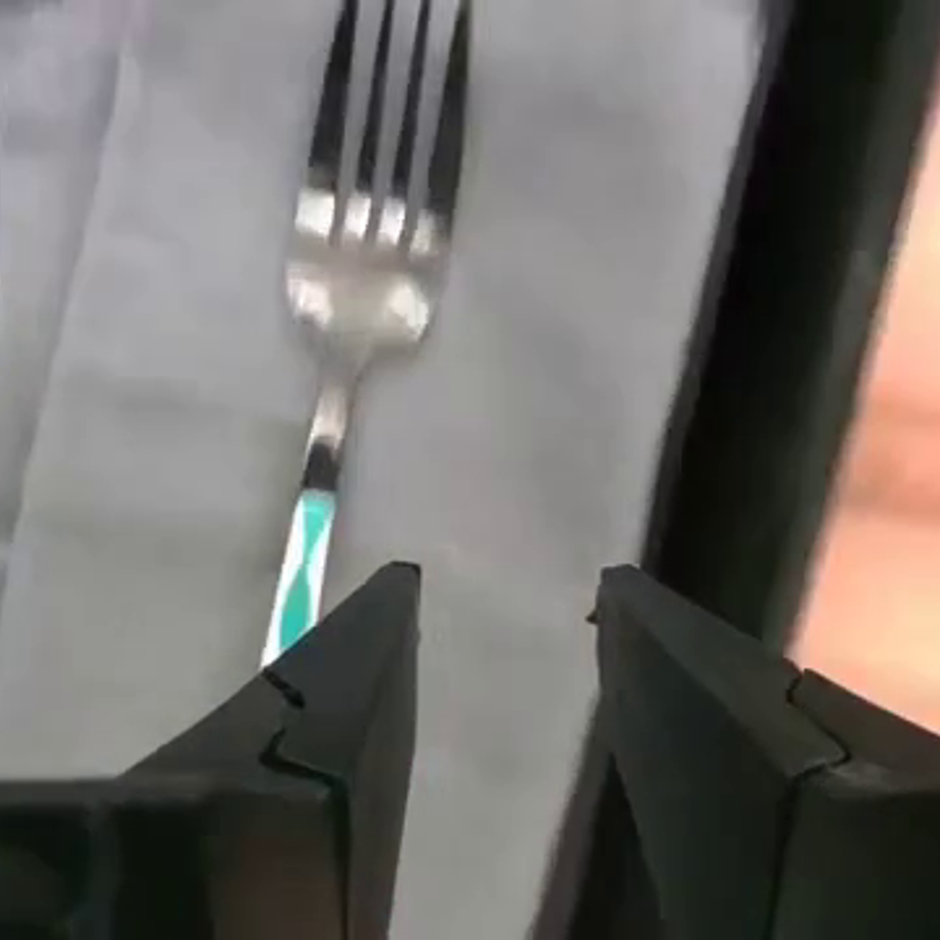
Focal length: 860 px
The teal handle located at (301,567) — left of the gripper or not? yes
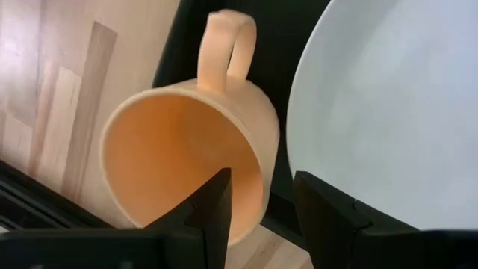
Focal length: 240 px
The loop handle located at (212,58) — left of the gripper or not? yes
